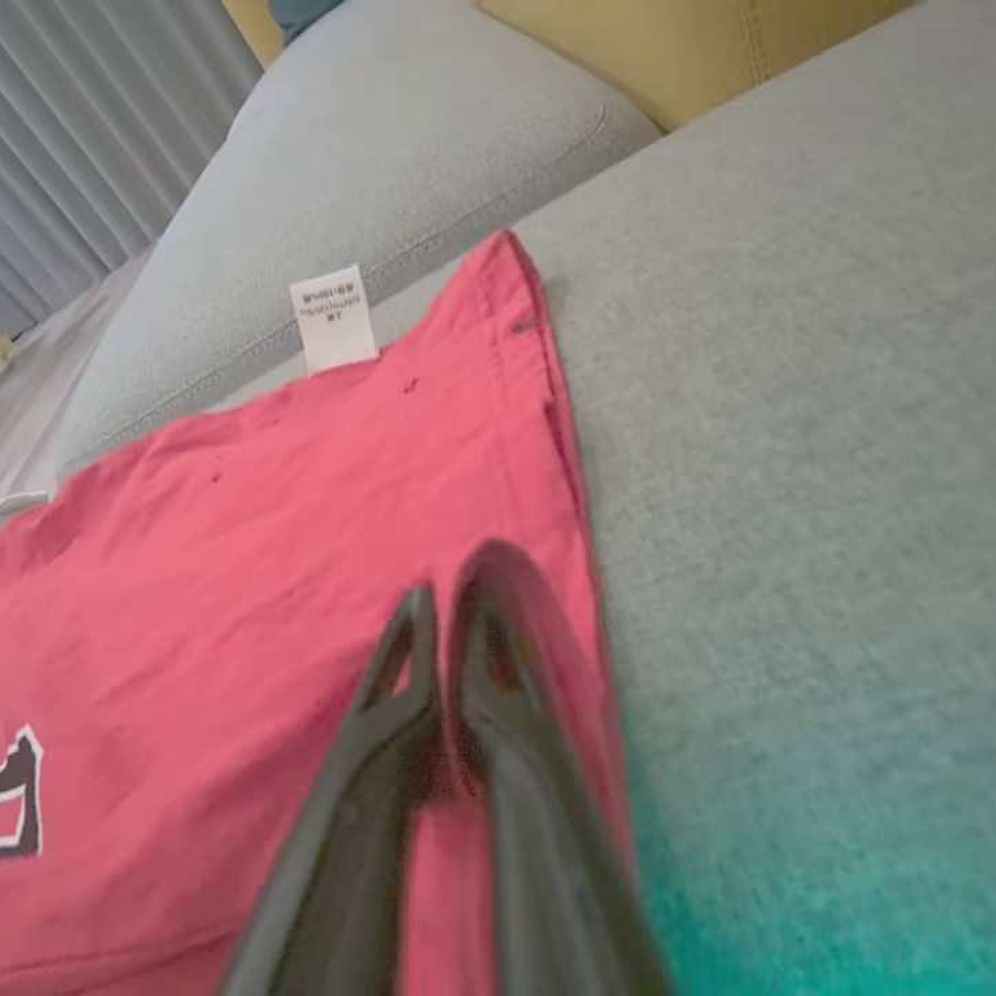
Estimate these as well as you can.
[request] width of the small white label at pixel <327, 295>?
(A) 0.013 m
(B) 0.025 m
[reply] (B)
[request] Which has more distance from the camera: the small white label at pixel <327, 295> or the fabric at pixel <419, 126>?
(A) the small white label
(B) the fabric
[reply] (B)
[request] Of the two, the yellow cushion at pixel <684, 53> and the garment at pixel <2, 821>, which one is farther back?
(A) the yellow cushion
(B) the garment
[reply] (A)
